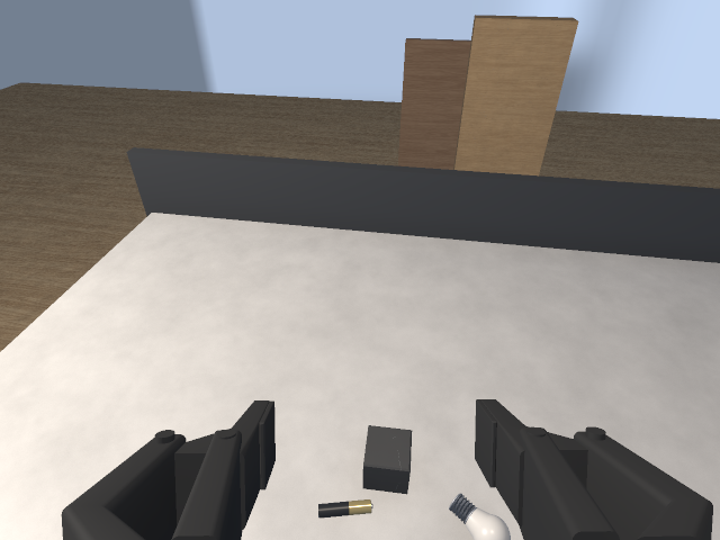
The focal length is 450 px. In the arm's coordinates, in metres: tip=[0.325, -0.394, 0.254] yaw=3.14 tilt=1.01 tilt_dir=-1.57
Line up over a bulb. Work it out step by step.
Bulb: pixel (479, 521)
Spot straight below the gripper: below the picture
Offset right in the picture ≈ 0.090 m
Offset up in the picture ≈ 0.077 m
Picture right, in the arm's axes = (cos(yaw), sin(yaw)) = (cos(3.14), sin(3.14)) = (-1.000, 0.002)
Picture up, in the arm's axes = (-sin(yaw), cos(yaw)) = (-0.002, -1.000)
Move = offset right · picture right + offset up · picture up = 0.090 · (-1.000, 0.002) + 0.077 · (-0.002, -1.000) = (-0.090, -0.077) m
Goal = tip + move = (0.325, -0.394) + (-0.090, -0.077) = (0.235, -0.471) m
Distance to move = √((-0.090)² + (-0.077)²) = 0.118 m
Lined up before the move (within 0.02 m)? 0.118 ≥ 0.02, so no
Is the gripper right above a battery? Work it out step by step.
Battery: pixel (344, 509)
Spot straight below the gripper: below the picture
Offset right in the picture ≈ -0.015 m
Offset up in the picture ≈ 0.095 m
Picture right, in the arm's axes = (cos(yaw), sin(yaw)) = (cos(3.14), sin(3.14)) = (-1.000, 0.002)
Picture up, in the arm's axes = (-sin(yaw), cos(yaw)) = (-0.002, -1.000)
Move = offset right · picture right + offset up · picture up = -0.015 · (-1.000, 0.002) + 0.095 · (-0.002, -1.000) = (0.015, -0.095) m
Goal = tip + move = (0.325, -0.394) + (0.015, -0.095) = (0.340, -0.489) m
Distance to move = √(0.015² + (-0.095)²) = 0.096 m
Lined up (within 0.02 m)? 0.096 ≥ 0.02, so no
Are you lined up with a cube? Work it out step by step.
Cube: pixel (387, 459)
Spot straight below the gripper: below the picture
Offset right in the picture ≈ 0.021 m
Offset up in the picture ≈ 0.121 m
Picture right, in the arm's axes = (cos(yaw), sin(yaw)) = (cos(3.14), sin(3.14)) = (-1.000, 0.002)
Picture up, in the arm's axes = (-sin(yaw), cos(yaw)) = (-0.002, -1.000)
Move = offset right · picture right + offset up · picture up = 0.021 · (-1.000, 0.002) + 0.121 · (-0.002, -1.000) = (-0.021, -0.121) m
Goal = tip + move = (0.325, -0.394) + (-0.021, -0.121) = (0.304, -0.515) m
Distance to move = √((-0.021)² + (-0.121)²) = 0.123 m
Lined up (within 0.02 m)? 0.123 ≥ 0.02, so no
